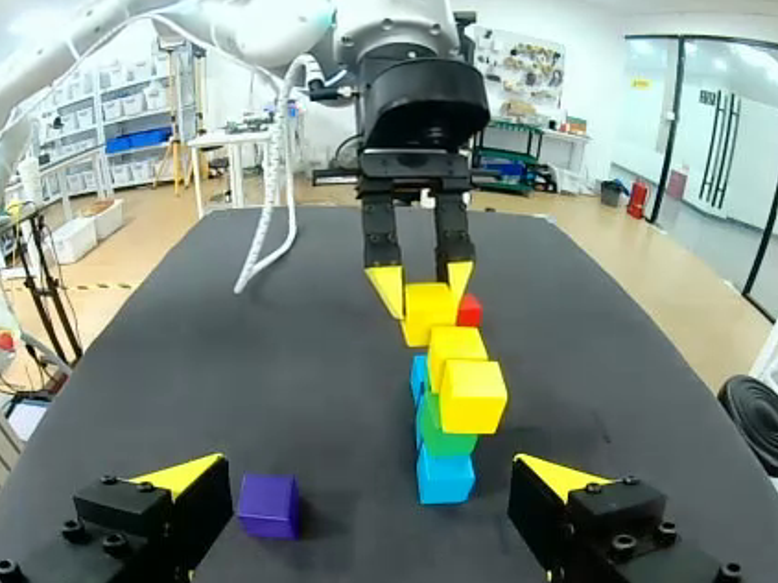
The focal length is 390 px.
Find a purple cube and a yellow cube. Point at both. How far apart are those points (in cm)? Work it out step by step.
Purple cube: pixel (268, 508), depth ≈ 19.1 cm
Yellow cube: pixel (472, 397), depth ≈ 19.2 cm
Difference across the image ≈ 12.6 cm
Depth difference = 19.2 − 19.1 = 0.1 cm
Straight-line distance = √(difference across the image² + depth difference²) = √(12.6² + 0.1²) = 12.6 cm
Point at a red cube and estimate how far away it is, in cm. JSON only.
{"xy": [472, 310], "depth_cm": 37.7}
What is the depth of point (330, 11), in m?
0.238
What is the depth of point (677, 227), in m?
3.281
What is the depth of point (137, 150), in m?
3.519
